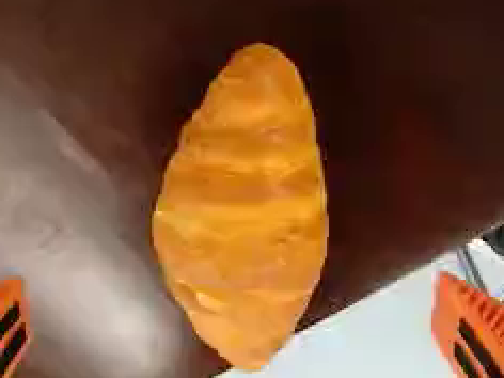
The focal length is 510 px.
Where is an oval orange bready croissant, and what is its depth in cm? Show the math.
Location: (240, 218)
Edges: (165, 181), (325, 228)
Span in pixels = √((325 - 165)² + (228 - 181)²) = 167 px
Actual span ≈ 6.1 cm
Depth = focal length · actual span / span in pixels = 510 · 6.1 / 167 = 18.6 cm
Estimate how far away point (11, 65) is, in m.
0.21
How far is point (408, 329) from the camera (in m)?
1.14
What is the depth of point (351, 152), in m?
0.21
